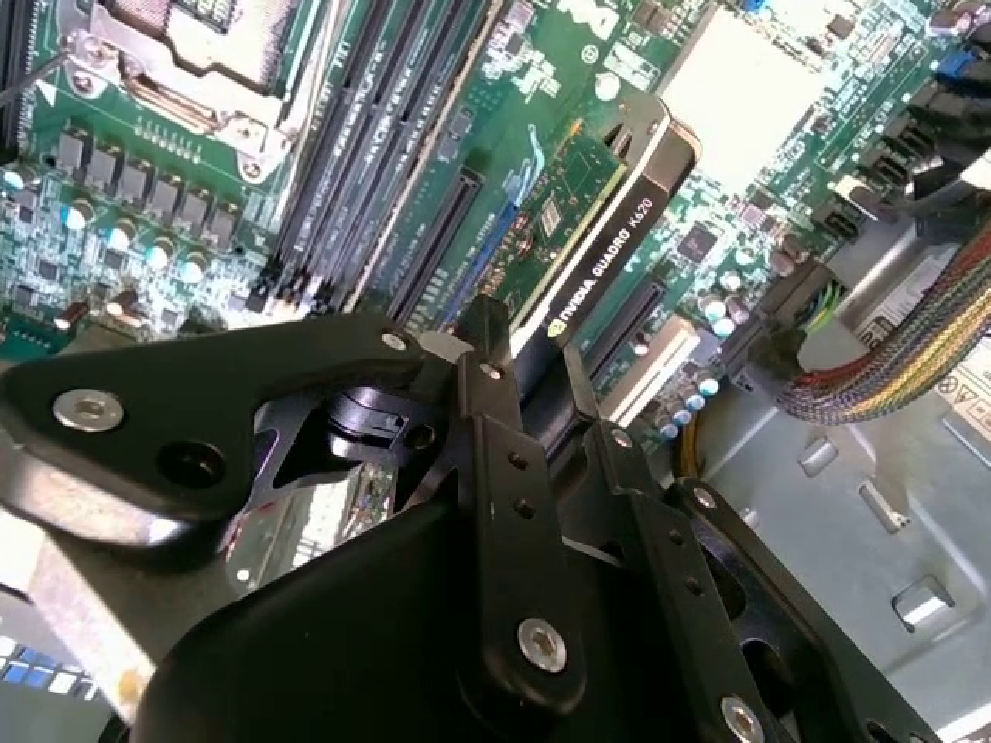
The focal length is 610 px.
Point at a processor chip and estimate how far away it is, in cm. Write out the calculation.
Location: (740, 109)
Opposite edges: (677, 63), (782, 140)
Apparent size = √((782 − 677)² + (140 − 63)²) = 130 px
True size ≈ 4.4 cm
Distance = focal length × true size / apparent size = 610 × 4.4 / 130 = 20.6 cm
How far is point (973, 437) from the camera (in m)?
0.169
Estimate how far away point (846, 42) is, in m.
0.195
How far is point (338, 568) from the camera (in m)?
0.069
